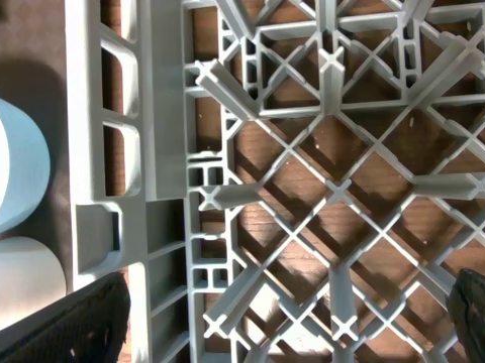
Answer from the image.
**Question:** Is the light blue bowl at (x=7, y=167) found on the right side of the jaws from the camera's view? True or false?
**Answer:** False.

**Question:** How far away does the light blue bowl sit from the point where this was shot?
**Answer:** About 20.1 cm.

